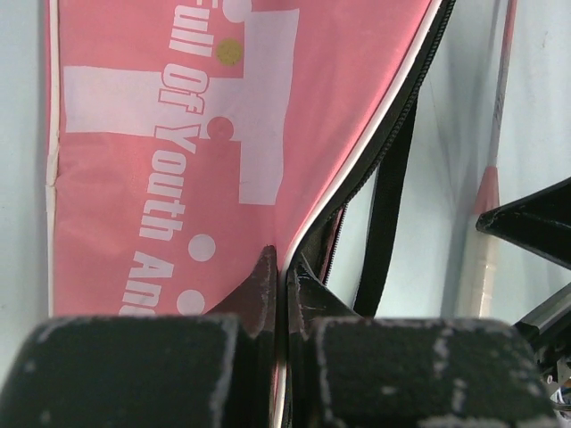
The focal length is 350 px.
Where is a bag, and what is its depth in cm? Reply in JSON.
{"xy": [219, 127], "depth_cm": 18.5}
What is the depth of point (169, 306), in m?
0.180
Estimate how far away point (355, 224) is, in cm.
24.8
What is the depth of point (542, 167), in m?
0.360
